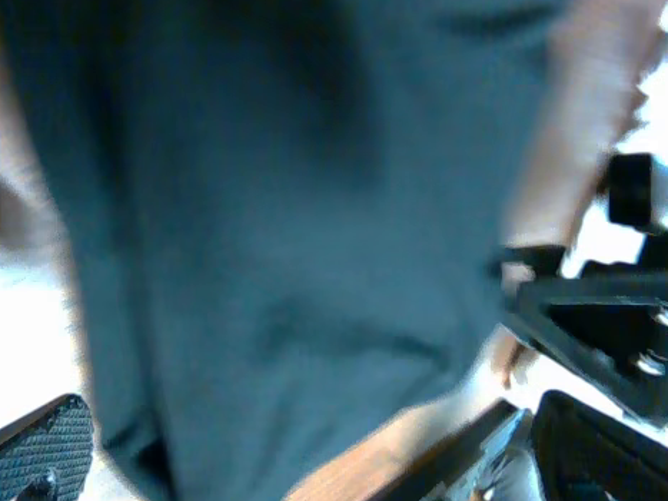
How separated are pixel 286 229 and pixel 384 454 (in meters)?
0.239

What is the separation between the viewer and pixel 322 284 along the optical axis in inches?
8.06

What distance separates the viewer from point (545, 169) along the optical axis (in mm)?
349

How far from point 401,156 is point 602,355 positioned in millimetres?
126

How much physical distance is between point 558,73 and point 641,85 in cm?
17.4

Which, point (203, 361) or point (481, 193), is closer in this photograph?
point (203, 361)

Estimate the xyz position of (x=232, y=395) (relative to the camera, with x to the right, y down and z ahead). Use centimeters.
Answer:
(-4.2, 6.0, 18.9)

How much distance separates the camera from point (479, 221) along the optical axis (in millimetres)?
302

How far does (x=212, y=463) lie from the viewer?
0.653 ft

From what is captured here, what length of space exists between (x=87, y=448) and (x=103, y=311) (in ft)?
0.161

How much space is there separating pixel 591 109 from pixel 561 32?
0.112m

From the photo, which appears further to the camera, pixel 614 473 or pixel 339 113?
pixel 339 113

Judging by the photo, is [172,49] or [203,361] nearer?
[172,49]

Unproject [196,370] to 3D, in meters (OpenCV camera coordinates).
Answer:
(-0.051, 0.045, 0.170)

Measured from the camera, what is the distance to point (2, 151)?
99 mm

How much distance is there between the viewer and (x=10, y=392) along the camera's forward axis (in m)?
0.122

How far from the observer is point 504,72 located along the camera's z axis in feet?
0.817

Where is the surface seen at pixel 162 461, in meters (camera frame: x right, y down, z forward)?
(-0.067, 0.083, 0.177)

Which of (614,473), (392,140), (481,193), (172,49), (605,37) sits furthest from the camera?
(605,37)

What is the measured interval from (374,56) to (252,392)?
144 millimetres

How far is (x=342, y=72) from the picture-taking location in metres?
0.165

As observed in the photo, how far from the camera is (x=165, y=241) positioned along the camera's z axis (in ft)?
0.458

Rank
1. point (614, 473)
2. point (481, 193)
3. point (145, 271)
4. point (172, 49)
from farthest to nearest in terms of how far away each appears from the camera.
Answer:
point (481, 193)
point (145, 271)
point (172, 49)
point (614, 473)
